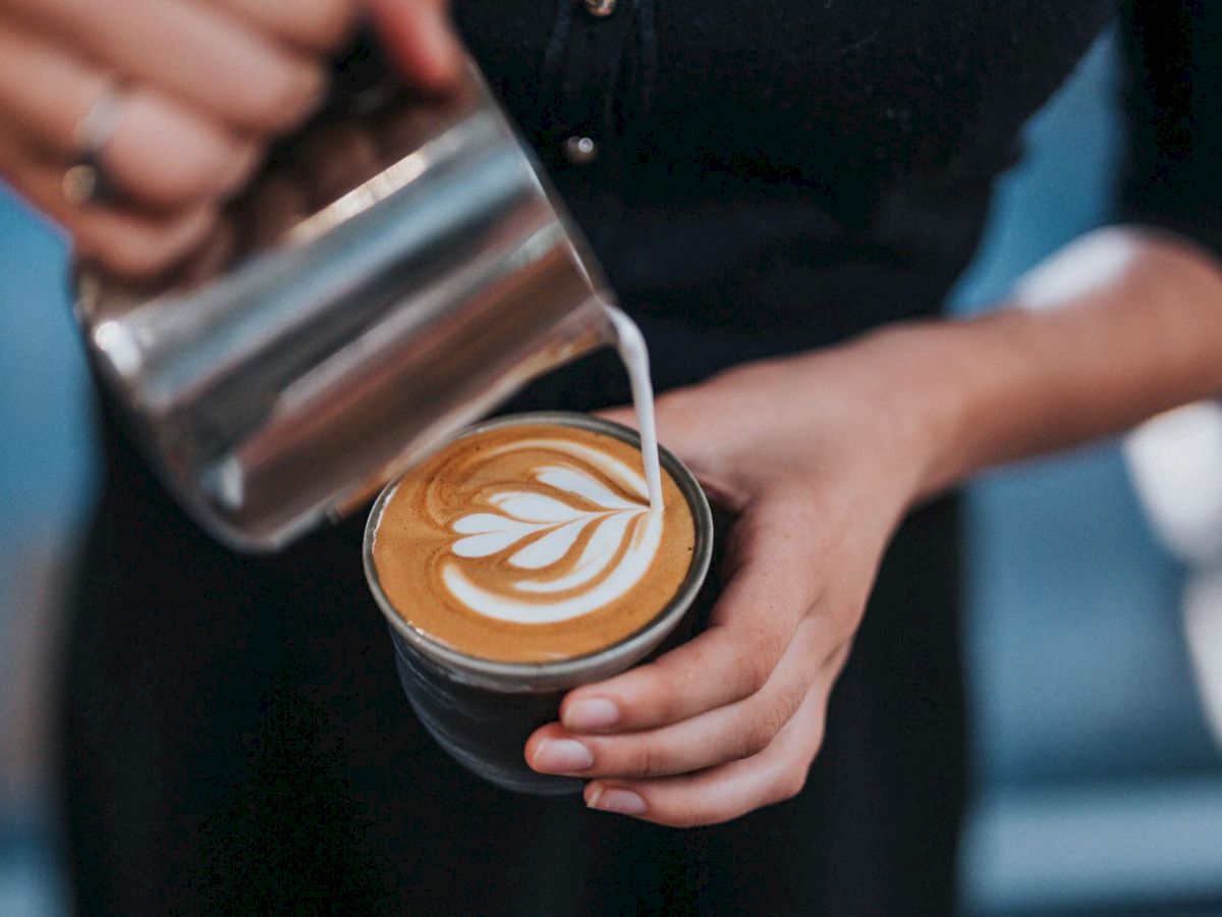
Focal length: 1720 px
The coffee cup: how wide?
Options: 5.4 inches | 3.4 inches
-> 3.4 inches
Compute the real length of the stainless steel milk pitcher.
Options: 3.8 inches | 1.8 inches
-> 3.8 inches
What's your best estimate of how long the ring on finger at (93,149) is?
Options: 1.7 inches | 0.9 inches | 0.3 inches | 0.5 inches
-> 0.9 inches
Please report the distance between the lens and the coffee cup.
Options: 15.3 inches | 28.2 inches | 8.3 inches
-> 15.3 inches
